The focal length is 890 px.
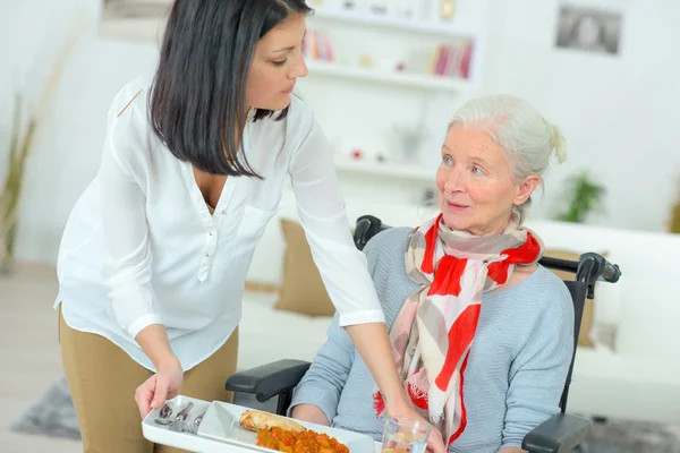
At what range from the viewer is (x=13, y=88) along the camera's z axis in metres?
5.90

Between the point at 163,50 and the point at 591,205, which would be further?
the point at 591,205

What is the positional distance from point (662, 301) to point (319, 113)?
2.77m

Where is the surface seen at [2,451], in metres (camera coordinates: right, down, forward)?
(-1.07, 0.71, 2.84)

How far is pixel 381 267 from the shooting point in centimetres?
197

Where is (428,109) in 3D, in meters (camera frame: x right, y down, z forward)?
(0.56, -0.74, 5.68)

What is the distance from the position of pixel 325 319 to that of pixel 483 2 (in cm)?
290

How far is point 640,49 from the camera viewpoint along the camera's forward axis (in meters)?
5.63

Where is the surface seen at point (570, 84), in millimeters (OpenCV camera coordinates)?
(1455, -897, 5645)

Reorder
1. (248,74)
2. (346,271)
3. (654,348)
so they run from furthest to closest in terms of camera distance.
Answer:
(654,348) > (346,271) > (248,74)

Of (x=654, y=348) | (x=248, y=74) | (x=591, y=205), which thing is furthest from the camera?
(x=591, y=205)

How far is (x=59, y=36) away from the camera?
588cm

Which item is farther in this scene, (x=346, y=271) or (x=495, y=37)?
(x=495, y=37)

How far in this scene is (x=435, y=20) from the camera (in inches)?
219

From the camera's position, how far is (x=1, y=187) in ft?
19.4

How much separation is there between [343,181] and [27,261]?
2.19 meters

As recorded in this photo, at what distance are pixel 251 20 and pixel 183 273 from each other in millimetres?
497

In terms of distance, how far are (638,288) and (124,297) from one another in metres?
2.61

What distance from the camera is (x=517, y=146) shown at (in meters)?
1.81

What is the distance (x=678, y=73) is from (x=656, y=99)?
0.21 metres

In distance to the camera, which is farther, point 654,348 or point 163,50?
point 654,348

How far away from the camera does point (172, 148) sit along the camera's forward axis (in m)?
1.45

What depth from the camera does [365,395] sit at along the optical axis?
6.11ft
